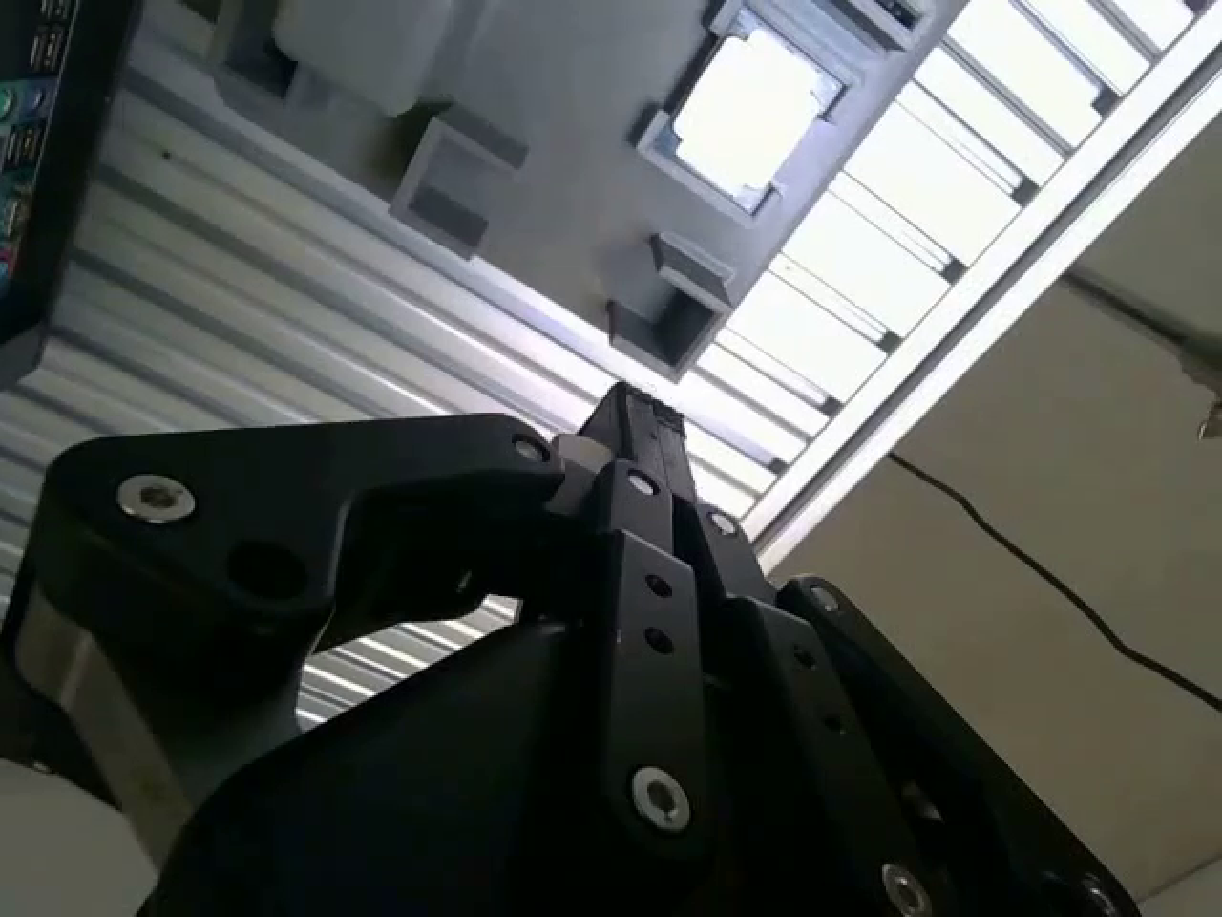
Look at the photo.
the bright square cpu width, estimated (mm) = 43
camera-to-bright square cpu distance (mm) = 269
